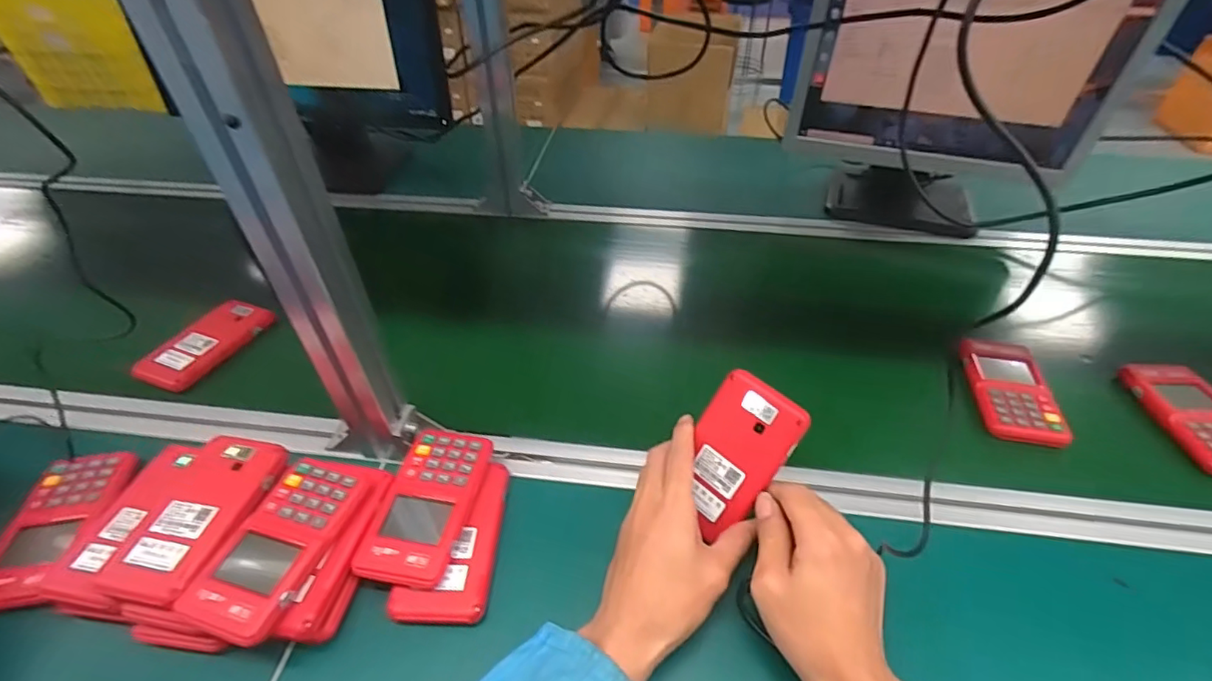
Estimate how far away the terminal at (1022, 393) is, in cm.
55.2
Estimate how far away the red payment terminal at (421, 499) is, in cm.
44.3
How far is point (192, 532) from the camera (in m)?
0.41
